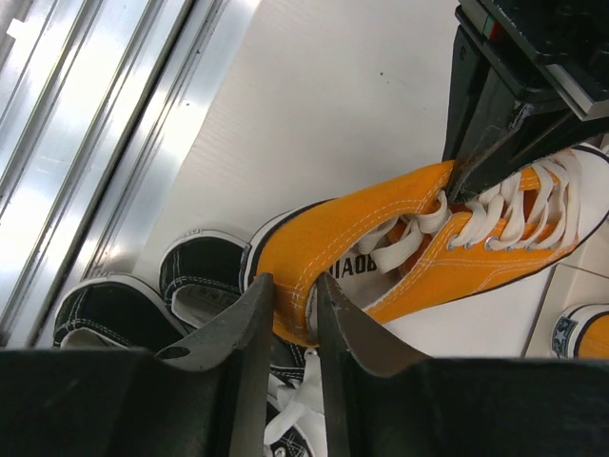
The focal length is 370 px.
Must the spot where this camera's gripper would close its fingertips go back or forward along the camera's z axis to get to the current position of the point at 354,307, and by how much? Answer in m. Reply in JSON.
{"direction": "back", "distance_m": 0.044}

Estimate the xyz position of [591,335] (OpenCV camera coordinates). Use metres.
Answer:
(0.272, 0.099, 0.349)

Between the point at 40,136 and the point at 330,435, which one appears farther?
the point at 40,136

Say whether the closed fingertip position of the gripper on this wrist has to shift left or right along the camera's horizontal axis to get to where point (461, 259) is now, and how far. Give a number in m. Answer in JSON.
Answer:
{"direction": "right", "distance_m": 0.084}

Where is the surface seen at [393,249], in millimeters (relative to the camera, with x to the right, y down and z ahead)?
(43, 9, 181)

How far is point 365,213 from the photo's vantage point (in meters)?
0.16

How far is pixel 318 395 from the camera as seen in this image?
222mm

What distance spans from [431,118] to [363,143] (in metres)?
0.07

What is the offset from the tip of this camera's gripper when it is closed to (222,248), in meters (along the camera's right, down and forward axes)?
(-0.047, -0.009, 0.082)

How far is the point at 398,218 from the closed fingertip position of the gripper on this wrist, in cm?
6.4

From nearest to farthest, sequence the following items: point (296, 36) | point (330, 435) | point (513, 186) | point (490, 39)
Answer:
point (330, 435) < point (490, 39) < point (513, 186) < point (296, 36)

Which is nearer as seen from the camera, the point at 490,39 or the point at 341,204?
the point at 490,39

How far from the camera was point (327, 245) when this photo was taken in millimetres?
146

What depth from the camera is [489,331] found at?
389 millimetres

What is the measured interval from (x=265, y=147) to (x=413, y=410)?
25.0cm

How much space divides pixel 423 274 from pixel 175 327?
5.76 inches

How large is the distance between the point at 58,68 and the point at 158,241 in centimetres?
12.0

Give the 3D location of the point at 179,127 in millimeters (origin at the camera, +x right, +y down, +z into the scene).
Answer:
(-85, -71, 253)

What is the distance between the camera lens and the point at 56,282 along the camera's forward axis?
0.798 feet

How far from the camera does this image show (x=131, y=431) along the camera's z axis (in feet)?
0.11

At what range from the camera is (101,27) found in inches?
8.83

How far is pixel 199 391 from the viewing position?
4.4 cm

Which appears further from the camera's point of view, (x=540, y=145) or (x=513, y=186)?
(x=513, y=186)

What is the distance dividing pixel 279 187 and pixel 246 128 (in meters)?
0.05

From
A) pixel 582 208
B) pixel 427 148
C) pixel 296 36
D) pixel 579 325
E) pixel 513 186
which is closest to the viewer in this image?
pixel 513 186

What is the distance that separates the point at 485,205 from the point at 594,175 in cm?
8.0

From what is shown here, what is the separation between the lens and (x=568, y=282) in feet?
1.26
